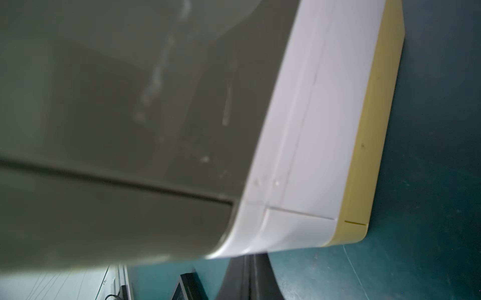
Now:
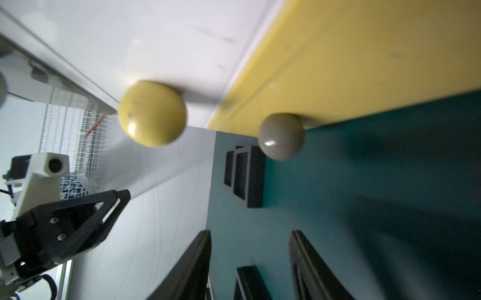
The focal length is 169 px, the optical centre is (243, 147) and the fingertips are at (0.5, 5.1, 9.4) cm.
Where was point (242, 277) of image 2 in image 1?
[183, 282]
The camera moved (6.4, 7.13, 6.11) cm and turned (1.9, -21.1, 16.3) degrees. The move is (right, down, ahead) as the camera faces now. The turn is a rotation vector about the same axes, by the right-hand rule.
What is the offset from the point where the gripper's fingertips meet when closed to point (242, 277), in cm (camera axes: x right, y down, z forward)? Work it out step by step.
Same point in image 1: (183, 282)
Lens distortion: small
With the camera's turn undone = (183, 282) rotated by (-1.9, 21.1, -16.3) degrees = (287, 291)
Disparity in x = 287 − 242 = 45 px
Pixels from centre = 287 − 243 = 44 px
Depth = (focal length × move right − pixels from centre × move ahead) / disparity = (169 × 6.4 − 44 × 6.11) / 45 = (1081.6 − 268.84) / 45 = 812.76 / 45 = 18.1 cm
Right of the camera ≈ -0.1 cm
Down from the camera ≈ 13.1 cm
From the fingertips = (right, down, depth) − fingertips = (-0.1, 13.1, 18.1) − (0.5, 5.1, 9.4) = (-0.6, 8.0, 8.7) cm
Between the fingers? no
